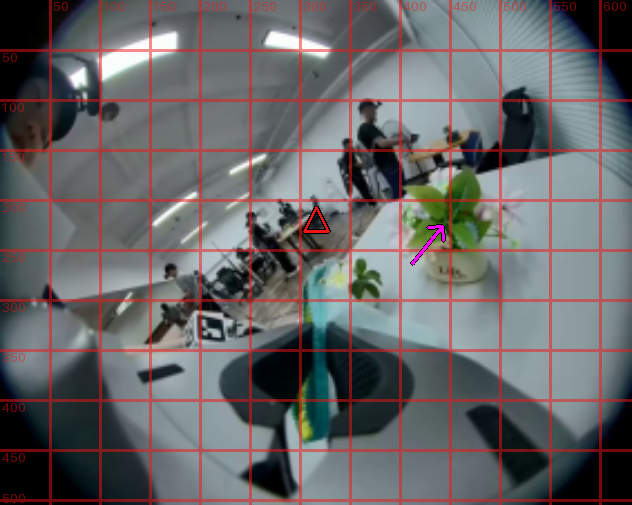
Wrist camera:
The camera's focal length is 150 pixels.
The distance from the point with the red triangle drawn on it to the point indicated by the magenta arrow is 471.0 cm.
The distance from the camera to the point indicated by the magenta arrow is 14.5 cm.
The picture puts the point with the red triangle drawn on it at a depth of 474.0 cm.
